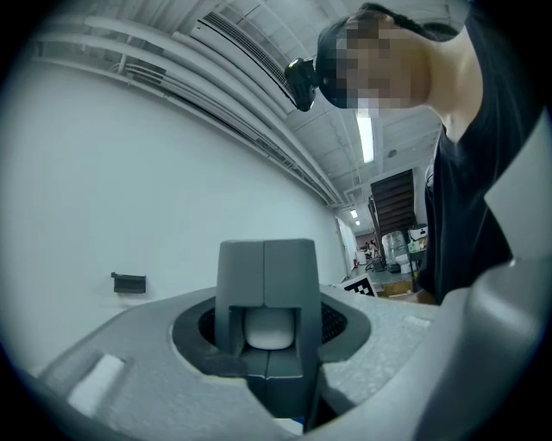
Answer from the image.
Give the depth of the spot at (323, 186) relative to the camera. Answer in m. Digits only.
2.53
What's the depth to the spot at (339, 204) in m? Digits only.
3.44
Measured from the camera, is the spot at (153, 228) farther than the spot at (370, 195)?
no
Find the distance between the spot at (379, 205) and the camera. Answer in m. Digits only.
3.09
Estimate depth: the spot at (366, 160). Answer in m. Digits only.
1.79
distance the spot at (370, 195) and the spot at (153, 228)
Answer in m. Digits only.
4.58
